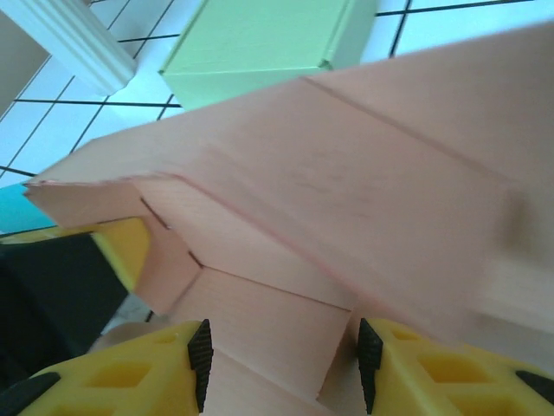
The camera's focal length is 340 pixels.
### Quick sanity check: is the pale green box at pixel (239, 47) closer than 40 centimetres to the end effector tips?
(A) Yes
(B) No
(A)

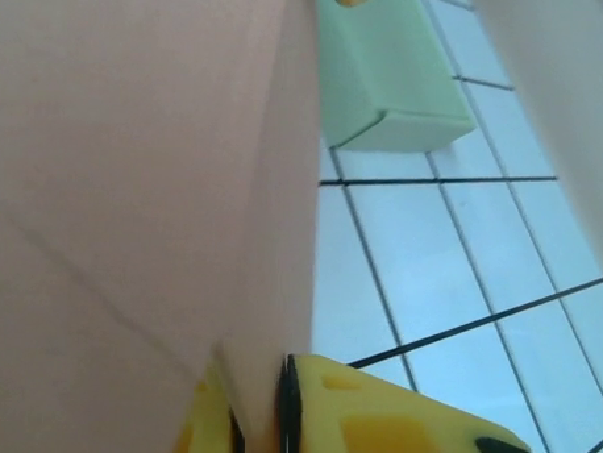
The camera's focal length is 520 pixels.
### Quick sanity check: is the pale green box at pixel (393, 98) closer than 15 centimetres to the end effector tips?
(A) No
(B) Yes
(A)

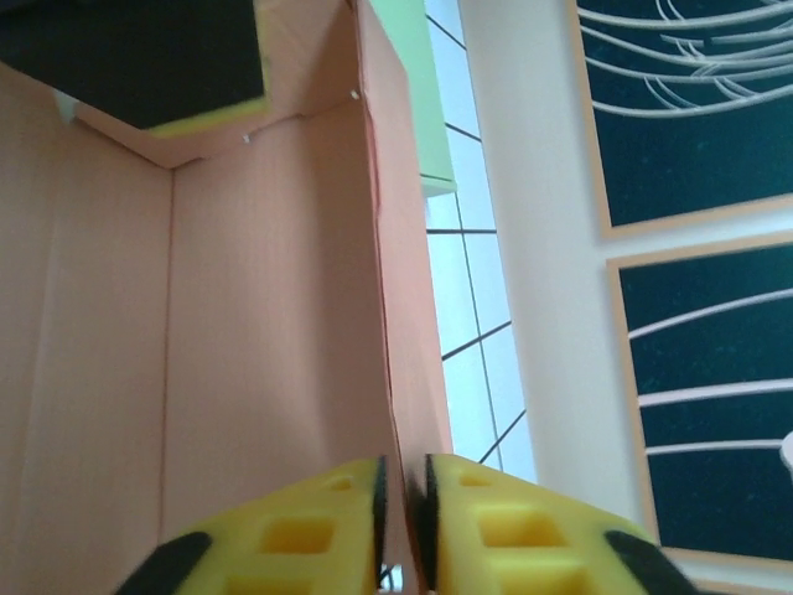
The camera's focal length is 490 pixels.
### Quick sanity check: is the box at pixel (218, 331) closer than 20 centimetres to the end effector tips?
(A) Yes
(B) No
(A)

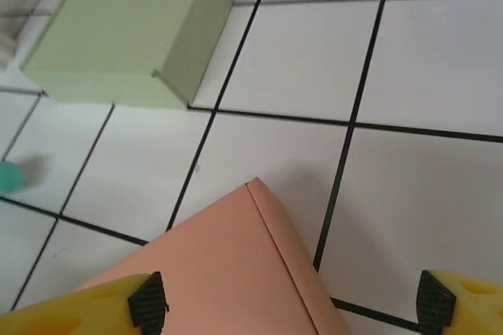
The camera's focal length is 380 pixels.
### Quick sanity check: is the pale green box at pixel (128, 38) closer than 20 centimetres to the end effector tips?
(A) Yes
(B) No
(B)

